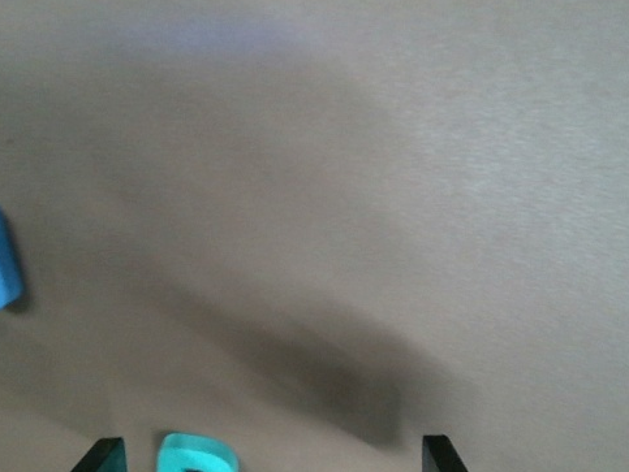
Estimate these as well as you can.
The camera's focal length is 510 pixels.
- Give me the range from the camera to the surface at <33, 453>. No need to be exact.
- 6 inches
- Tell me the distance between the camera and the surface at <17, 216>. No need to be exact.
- 6 inches
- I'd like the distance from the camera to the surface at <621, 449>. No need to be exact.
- 6 inches
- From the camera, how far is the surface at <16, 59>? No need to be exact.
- 5 inches
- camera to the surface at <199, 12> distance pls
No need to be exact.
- 5 inches
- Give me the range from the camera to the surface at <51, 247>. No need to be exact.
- 6 inches
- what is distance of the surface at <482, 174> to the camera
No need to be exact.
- 5 inches
